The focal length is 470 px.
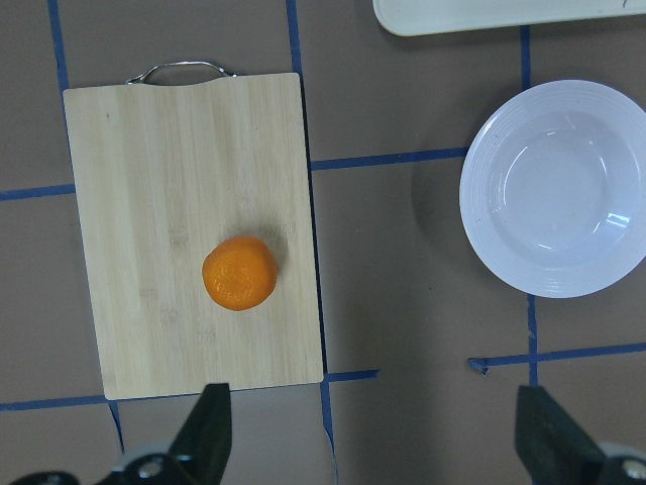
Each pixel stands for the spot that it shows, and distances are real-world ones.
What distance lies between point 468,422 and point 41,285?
0.506 meters

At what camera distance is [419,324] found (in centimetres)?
52.8

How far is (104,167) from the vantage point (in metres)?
0.490

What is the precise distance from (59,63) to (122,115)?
83 millimetres

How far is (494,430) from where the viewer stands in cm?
54.7

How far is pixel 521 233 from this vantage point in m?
0.506

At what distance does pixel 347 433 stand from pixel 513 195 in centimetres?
32.8

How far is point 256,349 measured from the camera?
514 mm

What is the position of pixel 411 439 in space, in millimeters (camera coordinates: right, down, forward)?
(98, 231, 546)

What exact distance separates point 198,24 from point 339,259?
0.284m

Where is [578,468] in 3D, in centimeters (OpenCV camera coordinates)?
(6.0, 5.4, 11.1)

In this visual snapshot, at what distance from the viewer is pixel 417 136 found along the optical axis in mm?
500

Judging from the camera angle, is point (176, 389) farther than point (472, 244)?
Yes

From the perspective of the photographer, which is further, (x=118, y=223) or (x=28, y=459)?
(x=28, y=459)

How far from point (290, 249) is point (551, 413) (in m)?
0.394

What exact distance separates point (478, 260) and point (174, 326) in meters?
0.345

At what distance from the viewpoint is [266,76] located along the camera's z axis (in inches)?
19.01

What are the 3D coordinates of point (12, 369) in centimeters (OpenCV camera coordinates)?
(-35.4, 14.3, 52.2)

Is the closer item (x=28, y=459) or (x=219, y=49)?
(x=219, y=49)

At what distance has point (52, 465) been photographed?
0.538 meters

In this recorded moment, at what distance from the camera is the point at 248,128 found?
0.489m
